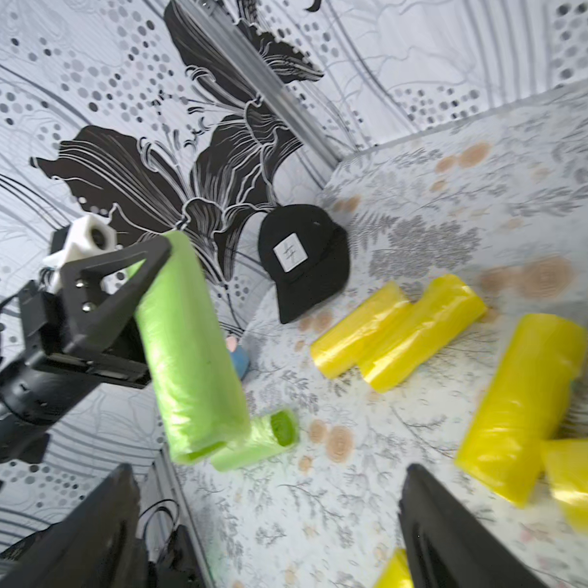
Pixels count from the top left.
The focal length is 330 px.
**Question:** If the yellow roll located at x=520, y=415 stays put and the green roll located at x=200, y=395 is nudged sideways toward it, is the green roll located at x=200, y=395 nudged left or right? Format: JSON
**Answer:** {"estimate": "right"}

**Question:** If the picture were rotated 90 degrees to the left, would the yellow roll located at x=520, y=415 sit below or above the green roll located at x=200, y=395? Format: JSON
**Answer:** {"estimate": "above"}

